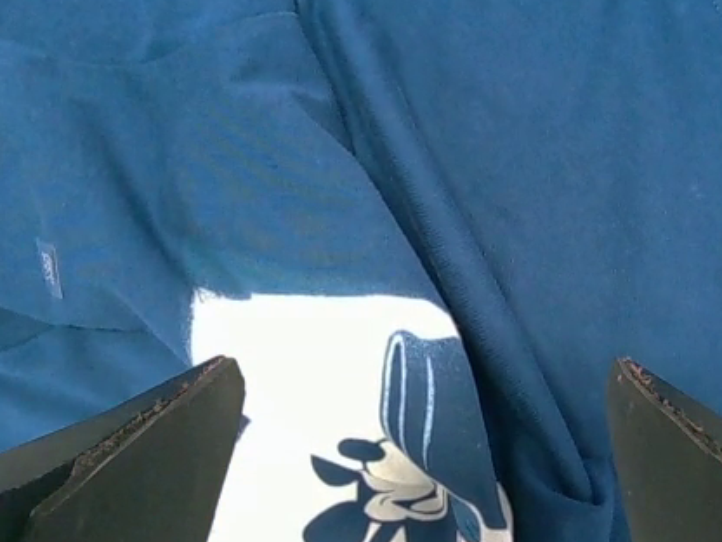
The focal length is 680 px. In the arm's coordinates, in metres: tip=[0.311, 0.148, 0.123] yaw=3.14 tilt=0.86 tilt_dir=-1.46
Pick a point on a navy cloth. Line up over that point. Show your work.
Navy cloth: pixel (557, 112)
Spot straight below the gripper: (456, 346)
Offset right in the picture ≈ 0.031 m
Offset up in the picture ≈ 0.082 m
Picture right, in the arm's axes = (cos(yaw), sin(yaw)) = (cos(3.14), sin(3.14)) = (-1.000, 0.002)
Picture up, in the arm's axes = (-sin(yaw), cos(yaw)) = (-0.002, -1.000)
Move = offset right · picture right + offset up · picture up = 0.031 · (-1.000, 0.002) + 0.082 · (-0.002, -1.000) = (-0.031, -0.082) m
Target = tip + move = (0.311, 0.148) + (-0.031, -0.082) = (0.280, 0.066) m
Length of the move = √((-0.031)² + (-0.082)²) = 0.088 m
Lined up before moving (within 0.02 m)? 0.088 ≥ 0.02, so no
